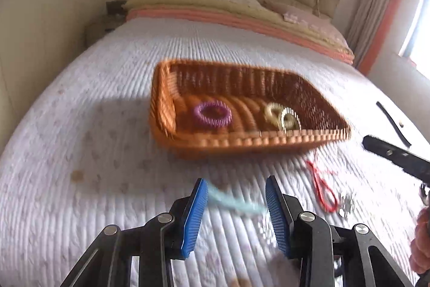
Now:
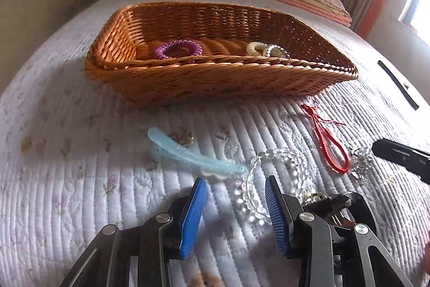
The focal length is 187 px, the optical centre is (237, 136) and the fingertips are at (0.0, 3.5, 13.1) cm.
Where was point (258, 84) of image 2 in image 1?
[275, 148]
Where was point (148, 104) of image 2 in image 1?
[193, 158]
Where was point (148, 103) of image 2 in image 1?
[193, 158]
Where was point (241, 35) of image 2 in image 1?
[260, 92]
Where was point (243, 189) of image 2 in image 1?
[263, 223]
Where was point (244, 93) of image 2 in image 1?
[264, 153]
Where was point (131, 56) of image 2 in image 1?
[172, 112]
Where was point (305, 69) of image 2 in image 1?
[310, 140]
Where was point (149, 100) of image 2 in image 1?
[195, 157]
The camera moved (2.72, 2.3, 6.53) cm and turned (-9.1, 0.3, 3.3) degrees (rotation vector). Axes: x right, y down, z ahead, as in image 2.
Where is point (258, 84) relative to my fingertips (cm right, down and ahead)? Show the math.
In image 1: (275, 148)
Lens distortion: small
Without the rotation = (275, 148) rotated by (9.1, -0.3, -3.3) degrees = (274, 116)
Parallax in y = 116 − 84 = 32 px
Pixels from centre = 116 − 136 = -20 px
Depth = (focal length × move down − pixels from centre × move ahead) / parallax = (187 × 2.3 − (-20) × 6.53) / 32 = (430.1 − (-130.6)) / 32 = 560.7 / 32 = 17.5 cm
Right of the camera ≈ 2.1 cm
Down from the camera ≈ -5.1 cm
Offset = (right, down, depth) − fingertips = (2.1, -5.1, 17.5) − (0.0, 3.5, 13.1) = (2.1, -8.6, 4.4) cm
Between the fingers? no
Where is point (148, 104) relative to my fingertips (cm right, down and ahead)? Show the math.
In image 1: (193, 158)
Lens distortion: too large to triangulate
Depth by eye ≈ 14.9 cm
Right of the camera ≈ -7.8 cm
Down from the camera ≈ -2.8 cm
Offset = (right, down, depth) − fingertips = (-7.8, -2.8, 14.9) − (0.0, 3.5, 13.1) = (-7.8, -6.3, 1.8) cm
Between the fingers? no
